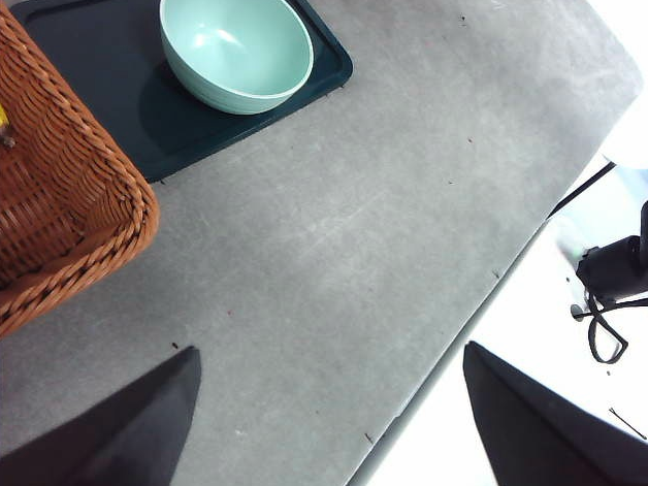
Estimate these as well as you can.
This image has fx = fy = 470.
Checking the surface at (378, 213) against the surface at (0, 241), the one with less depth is the surface at (0, 241).
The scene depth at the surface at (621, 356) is 517 mm.
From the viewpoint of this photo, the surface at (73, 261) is 257 mm away.
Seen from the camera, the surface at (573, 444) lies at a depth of 74 mm.
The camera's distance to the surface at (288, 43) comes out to 412 mm.
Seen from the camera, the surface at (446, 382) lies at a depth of 404 mm.
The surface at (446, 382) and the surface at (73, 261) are 303 mm apart.
